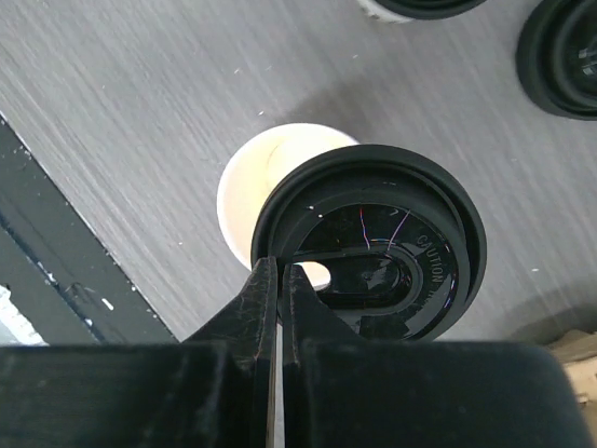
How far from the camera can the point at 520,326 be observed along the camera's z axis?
35.6 cm

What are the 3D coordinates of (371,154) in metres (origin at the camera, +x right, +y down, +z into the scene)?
(0.025, -0.024, 0.146)

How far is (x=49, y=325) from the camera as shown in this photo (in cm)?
37.2

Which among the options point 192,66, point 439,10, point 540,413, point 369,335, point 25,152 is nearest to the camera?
point 540,413

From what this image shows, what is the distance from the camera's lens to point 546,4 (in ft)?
0.880

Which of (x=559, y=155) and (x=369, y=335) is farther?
(x=559, y=155)

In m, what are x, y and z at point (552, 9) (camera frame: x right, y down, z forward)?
(0.155, -0.132, 0.260)

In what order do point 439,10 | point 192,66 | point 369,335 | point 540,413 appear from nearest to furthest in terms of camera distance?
1. point 540,413
2. point 369,335
3. point 439,10
4. point 192,66

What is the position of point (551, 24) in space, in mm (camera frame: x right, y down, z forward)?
(154, -122, 259)

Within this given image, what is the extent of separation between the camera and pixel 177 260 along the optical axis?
351 mm

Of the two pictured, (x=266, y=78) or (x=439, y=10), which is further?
(x=266, y=78)

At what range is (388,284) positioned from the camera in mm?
153

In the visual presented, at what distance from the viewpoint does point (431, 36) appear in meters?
0.293

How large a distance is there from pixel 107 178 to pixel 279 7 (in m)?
0.185

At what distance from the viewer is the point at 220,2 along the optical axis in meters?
0.292

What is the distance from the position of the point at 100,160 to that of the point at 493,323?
0.347m

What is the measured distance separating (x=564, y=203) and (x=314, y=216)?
268 mm

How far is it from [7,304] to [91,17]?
257 millimetres

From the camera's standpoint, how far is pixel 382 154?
5.76 inches

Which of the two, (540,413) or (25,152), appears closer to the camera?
(540,413)

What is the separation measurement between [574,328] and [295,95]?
0.978 feet

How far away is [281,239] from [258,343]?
2.92 inches

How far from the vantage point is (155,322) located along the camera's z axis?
14.53 inches
